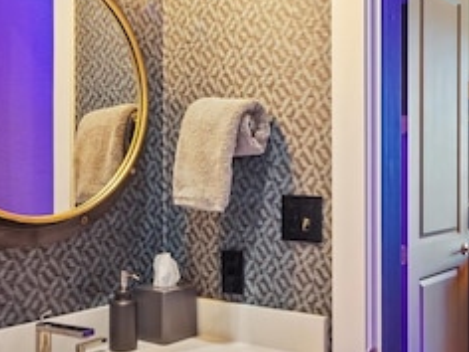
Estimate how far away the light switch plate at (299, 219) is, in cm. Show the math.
Edges: (302, 195), (302, 243)
Real size: about 11.5 cm
Size in pixels = 243 - 195 = 48 px
Focal length: about 620 px
Depth = focal length * real size / size in pixels = 620 * 11.5 / 48 = 148.5 cm
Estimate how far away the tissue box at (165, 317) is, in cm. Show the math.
Edges: (136, 313), (197, 313)
Real size: about 15.5 cm
Size in pixels = 197 - 136 = 61 px
Depth = focal length * real size / size in pixels = 620 * 15.5 / 61 = 157.5 cm
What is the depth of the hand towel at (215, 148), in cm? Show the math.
Edges: (221, 97), (221, 212)
Real size: about 27.3 cm
Size in pixels = 212 - 97 = 115 px
Depth = focal length * real size / size in pixels = 620 * 27.3 / 115 = 147.2 cm
